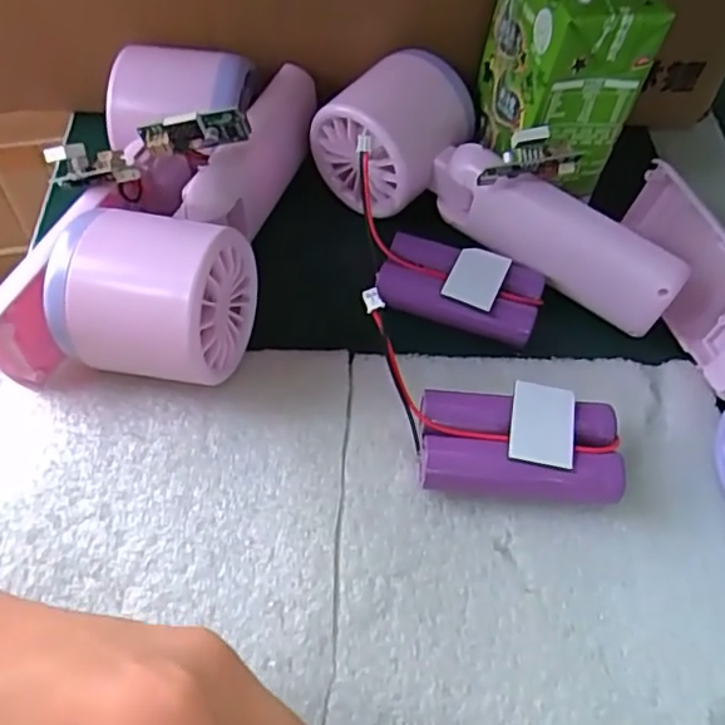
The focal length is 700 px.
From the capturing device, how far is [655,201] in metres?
0.314

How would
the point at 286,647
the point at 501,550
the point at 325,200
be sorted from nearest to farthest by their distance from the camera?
the point at 286,647, the point at 501,550, the point at 325,200

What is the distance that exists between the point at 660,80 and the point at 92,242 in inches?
11.20

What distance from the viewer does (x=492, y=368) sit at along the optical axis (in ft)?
0.908

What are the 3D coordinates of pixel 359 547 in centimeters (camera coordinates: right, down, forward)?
(-0.1, 6.0, 22.8)

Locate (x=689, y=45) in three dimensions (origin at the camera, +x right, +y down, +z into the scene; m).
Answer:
(0.155, -0.150, 0.333)

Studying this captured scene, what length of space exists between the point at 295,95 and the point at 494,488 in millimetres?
190

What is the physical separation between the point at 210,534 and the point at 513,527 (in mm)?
101

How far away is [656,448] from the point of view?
25.8 cm

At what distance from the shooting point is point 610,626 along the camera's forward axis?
221mm

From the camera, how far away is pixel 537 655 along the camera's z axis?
0.704 ft

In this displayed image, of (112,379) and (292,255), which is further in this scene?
(292,255)

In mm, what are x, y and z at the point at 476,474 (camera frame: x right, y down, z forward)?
(37, 37, 232)

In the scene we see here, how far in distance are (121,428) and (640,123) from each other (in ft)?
1.004

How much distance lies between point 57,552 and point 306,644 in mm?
85

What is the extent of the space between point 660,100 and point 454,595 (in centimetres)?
28.1

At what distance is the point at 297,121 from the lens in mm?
309

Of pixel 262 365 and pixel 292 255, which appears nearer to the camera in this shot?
pixel 262 365

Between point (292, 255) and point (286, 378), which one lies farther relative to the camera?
point (292, 255)

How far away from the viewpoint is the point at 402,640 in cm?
21.4

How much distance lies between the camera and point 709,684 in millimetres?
213

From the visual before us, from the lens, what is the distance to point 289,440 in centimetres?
24.7

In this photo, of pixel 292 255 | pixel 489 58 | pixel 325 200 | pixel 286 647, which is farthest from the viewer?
pixel 292 255
